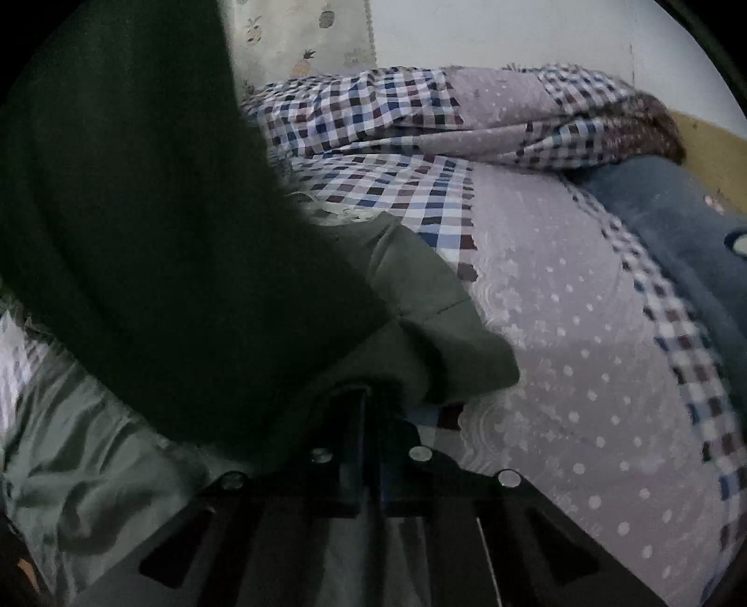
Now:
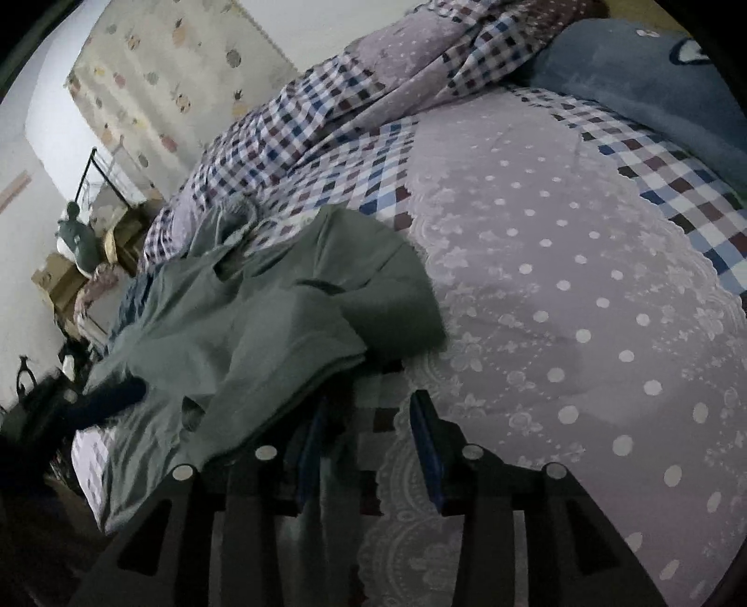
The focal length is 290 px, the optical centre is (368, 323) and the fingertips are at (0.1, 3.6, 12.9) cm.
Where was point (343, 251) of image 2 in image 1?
[403, 276]
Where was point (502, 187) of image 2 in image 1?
[557, 284]
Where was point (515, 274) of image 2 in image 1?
[559, 372]
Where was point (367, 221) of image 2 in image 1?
[431, 255]
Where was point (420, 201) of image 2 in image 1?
[487, 261]
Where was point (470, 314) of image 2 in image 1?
[521, 395]
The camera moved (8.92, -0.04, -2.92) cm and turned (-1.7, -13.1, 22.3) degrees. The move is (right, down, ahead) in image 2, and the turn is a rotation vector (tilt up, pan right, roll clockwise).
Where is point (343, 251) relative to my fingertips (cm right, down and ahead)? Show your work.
Match in image 1: (403, 276)
Lens distortion: small
With the camera's turn undone = (403, 276) rotated by (1.7, 13.1, -22.3) degrees = (448, 241)
Parallax in x = 448 - 343 = 105 px
Pixels from centre = 448 - 368 = 80 px
Depth = (focal length · move right - pixels from centre · move ahead) / parallax = (290 · 8.92 - 80 · (-2.92)) / 105 = (2586.8 - (-233.6)) / 105 = 2820.4 / 105 = 26.9 cm
Right of the camera = (x - centre x) · depth / focal length = (343 - 368) · 26.9 / 290 = -2.3 cm
Down from the camera = (y - centre y) · depth / focal length = (251 - 323) · 26.9 / 290 = -6.7 cm
From the fingertips = (right, down, depth) - fingertips = (-2.3, -6.7, 26.9) - (0.1, 3.6, 12.9) = (-2.4, -10.3, 14.0) cm
Between the fingers? no
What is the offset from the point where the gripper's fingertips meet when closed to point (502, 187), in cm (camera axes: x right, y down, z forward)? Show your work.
Match in image 1: (557, 284)
Lens distortion: too large to triangulate
Depth by eye ≈ 23.0 cm
Right of the camera ≈ 12.7 cm
Down from the camera ≈ -12.9 cm
From the fingertips = (right, down, depth) - fingertips = (12.7, -12.9, 23.0) - (0.1, 3.6, 12.9) = (12.6, -16.5, 10.1) cm
Between the fingers? no
